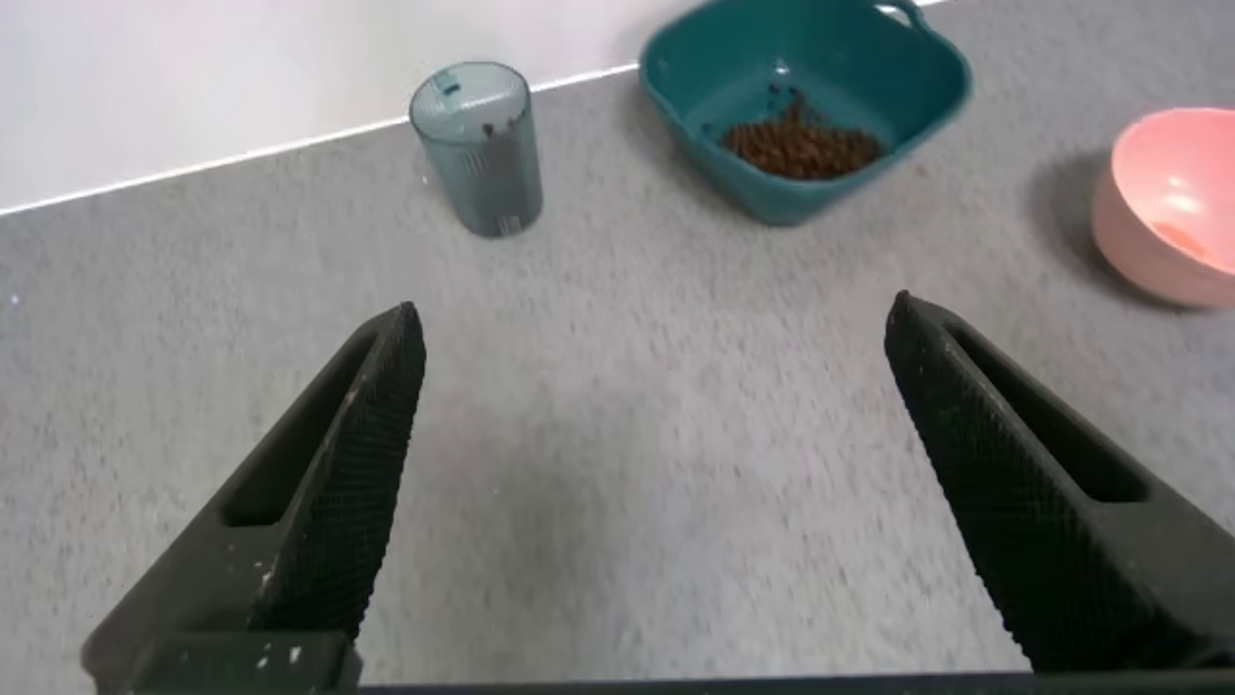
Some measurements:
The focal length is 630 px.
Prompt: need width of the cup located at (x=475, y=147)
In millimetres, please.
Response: approximately 75 mm

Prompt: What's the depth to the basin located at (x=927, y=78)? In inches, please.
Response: approximately 18.7 in

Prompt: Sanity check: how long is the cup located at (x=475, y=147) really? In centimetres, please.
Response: approximately 12.8 cm

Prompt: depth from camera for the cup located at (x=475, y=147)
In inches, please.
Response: approximately 16.1 in

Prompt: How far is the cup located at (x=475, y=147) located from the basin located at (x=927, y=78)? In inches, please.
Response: approximately 13.6 in

